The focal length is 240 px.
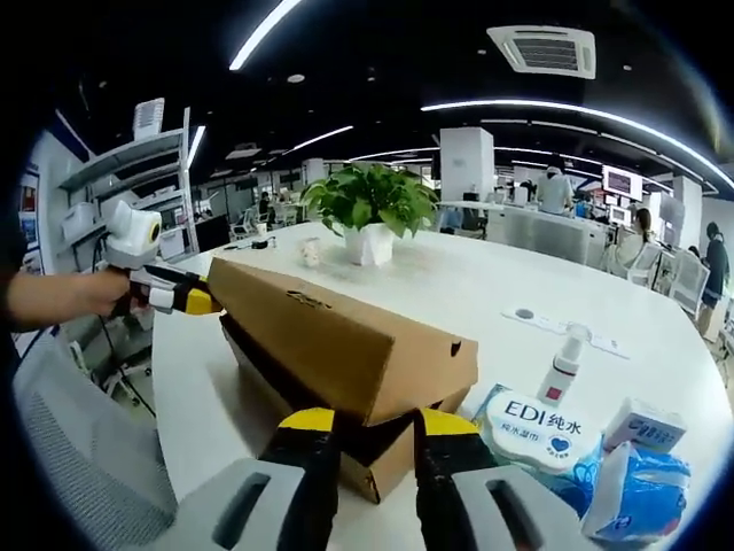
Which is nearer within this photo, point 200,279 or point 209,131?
point 200,279

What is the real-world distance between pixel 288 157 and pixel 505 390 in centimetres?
731.3

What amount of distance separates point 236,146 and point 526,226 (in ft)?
20.202

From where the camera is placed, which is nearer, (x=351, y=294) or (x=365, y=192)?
(x=351, y=294)

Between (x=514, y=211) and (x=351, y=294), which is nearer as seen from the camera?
(x=351, y=294)

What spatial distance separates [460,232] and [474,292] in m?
4.005

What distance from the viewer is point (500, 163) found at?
519.8 cm

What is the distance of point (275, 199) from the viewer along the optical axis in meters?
5.484

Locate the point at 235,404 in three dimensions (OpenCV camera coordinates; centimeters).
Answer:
(-18.5, 14.0, 25.1)

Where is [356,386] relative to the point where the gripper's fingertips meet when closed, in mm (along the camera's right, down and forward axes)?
(-21, -18, -33)

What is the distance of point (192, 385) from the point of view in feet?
0.886

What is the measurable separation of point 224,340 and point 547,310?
0.651m

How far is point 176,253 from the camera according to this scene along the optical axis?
1.533m

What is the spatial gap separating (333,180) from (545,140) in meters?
6.471

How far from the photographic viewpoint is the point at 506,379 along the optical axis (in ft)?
0.913

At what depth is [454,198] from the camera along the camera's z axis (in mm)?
4904

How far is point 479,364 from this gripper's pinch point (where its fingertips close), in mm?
230

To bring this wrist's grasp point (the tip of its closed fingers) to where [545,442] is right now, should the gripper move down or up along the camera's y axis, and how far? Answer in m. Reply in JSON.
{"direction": "down", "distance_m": 0.054}

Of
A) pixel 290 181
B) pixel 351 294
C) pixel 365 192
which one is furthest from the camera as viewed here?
pixel 290 181

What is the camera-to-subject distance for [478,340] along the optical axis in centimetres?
36.1

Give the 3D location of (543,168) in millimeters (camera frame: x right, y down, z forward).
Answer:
(4204, -3276, 4522)

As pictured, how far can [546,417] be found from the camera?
14.7 cm

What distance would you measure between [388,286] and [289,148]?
628.3 cm

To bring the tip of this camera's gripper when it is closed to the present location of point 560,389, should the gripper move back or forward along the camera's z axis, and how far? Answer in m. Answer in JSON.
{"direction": "forward", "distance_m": 0.049}

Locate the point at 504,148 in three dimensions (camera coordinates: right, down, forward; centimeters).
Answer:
(320.4, -377.5, 476.8)

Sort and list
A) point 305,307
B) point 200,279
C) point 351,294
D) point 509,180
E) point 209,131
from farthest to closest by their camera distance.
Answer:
1. point 509,180
2. point 209,131
3. point 351,294
4. point 200,279
5. point 305,307

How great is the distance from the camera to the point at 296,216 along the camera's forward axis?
18.007 ft
